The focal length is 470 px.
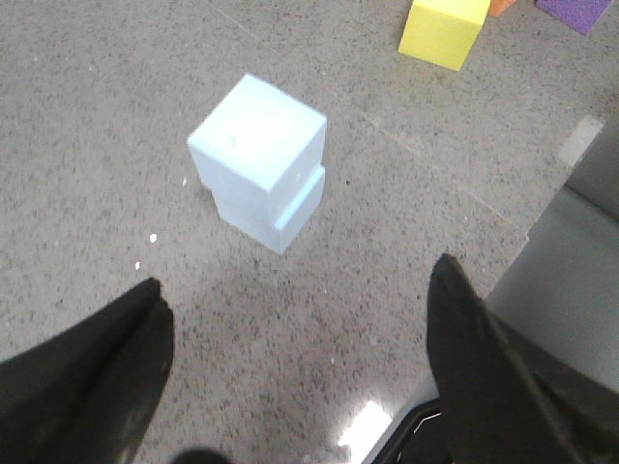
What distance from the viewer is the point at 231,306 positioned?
1.158ft

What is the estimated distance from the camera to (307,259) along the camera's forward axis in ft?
1.22

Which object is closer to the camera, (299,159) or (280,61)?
(299,159)

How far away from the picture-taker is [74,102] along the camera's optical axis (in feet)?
1.38

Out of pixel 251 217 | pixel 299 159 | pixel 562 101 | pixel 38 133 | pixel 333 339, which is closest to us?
pixel 299 159

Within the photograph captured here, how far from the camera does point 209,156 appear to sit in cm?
27.0

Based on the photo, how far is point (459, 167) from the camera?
16.19 inches

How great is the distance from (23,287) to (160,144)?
0.493ft

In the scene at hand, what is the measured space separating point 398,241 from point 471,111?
0.15 meters

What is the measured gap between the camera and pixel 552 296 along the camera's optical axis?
1.19 metres

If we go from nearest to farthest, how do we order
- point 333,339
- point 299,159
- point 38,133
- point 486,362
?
point 486,362, point 299,159, point 333,339, point 38,133

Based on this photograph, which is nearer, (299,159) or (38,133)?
(299,159)

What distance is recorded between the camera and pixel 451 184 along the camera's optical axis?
404 millimetres

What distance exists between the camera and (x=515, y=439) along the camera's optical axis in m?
0.08

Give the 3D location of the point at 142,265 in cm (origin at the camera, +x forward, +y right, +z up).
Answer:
(36.3, -12.8, -4.2)

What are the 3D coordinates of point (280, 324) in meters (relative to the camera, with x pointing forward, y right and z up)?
(0.350, -0.022, -0.084)

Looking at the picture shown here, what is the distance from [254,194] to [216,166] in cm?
2.8

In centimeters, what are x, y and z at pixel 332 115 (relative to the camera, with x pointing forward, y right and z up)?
(42.7, 2.0, 8.6)

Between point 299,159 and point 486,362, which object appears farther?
point 299,159

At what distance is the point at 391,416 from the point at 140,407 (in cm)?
26.8

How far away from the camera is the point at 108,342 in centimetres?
8.3

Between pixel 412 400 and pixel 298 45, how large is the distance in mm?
328

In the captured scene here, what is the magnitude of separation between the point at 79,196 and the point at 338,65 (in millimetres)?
256
